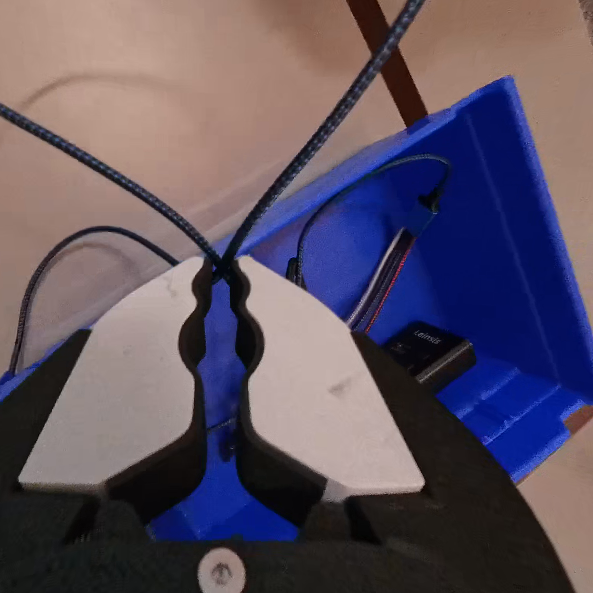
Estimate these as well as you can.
pixel (542,497) rearward offset from pixel (302,466)	14 in
the blue bin at pixel (527,275) to pixel (70,276) straight line	11 in
depth reading for the blue bin at pixel (527,275)	11 in
viewer distance to pixel (561,417)	12 in
pixel (364,295) depth estimate	12 in
distance pixel (542,497) to pixel (289,49)	18 in
nearer the camera, pixel (573,387) or pixel (70,276)	Pixel (70,276)
